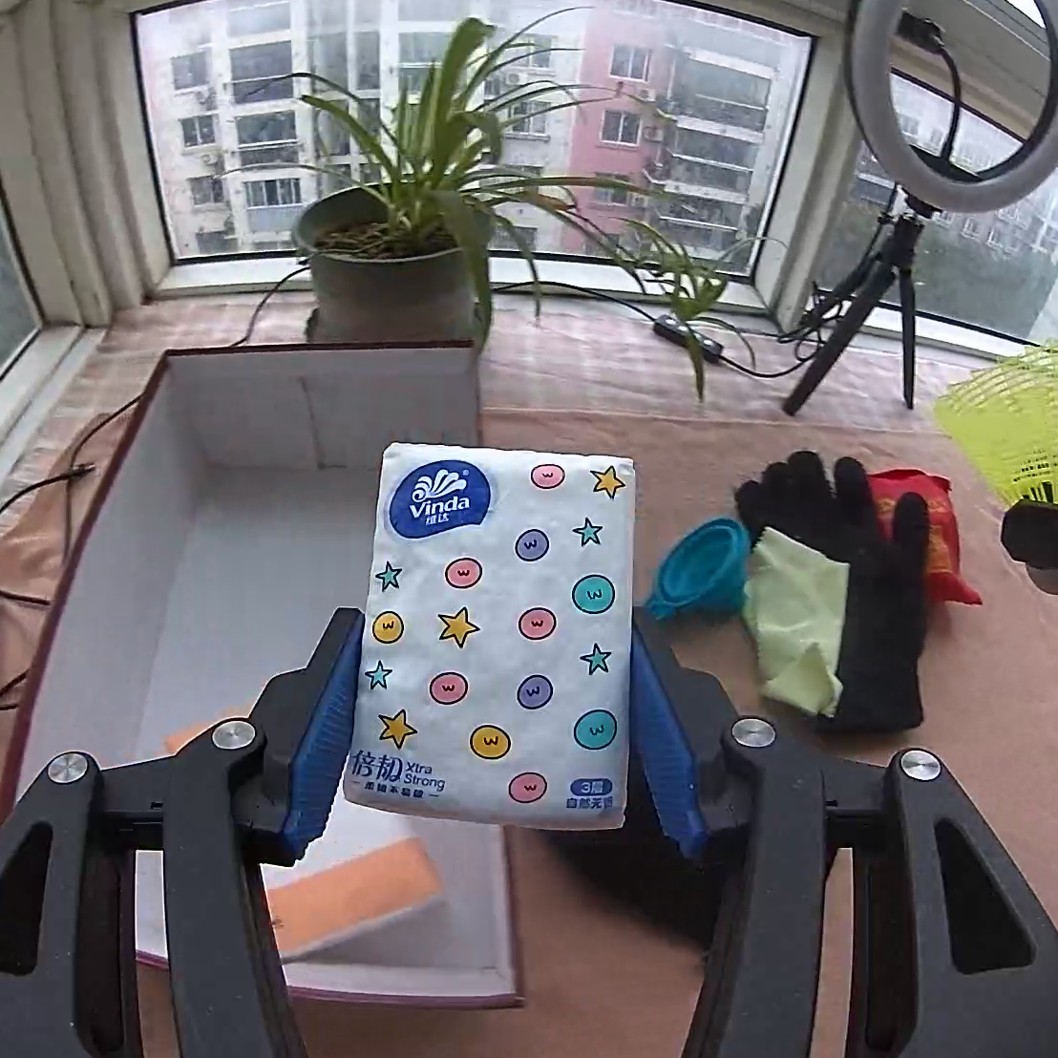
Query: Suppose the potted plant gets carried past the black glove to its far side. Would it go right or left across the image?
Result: Right
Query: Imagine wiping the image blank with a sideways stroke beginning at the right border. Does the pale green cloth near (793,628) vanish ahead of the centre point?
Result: Yes
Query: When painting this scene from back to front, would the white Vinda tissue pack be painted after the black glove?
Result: Yes
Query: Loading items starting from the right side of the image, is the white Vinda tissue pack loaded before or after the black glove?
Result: After
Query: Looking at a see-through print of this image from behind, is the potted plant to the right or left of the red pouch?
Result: Right
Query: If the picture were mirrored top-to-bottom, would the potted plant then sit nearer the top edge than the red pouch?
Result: No
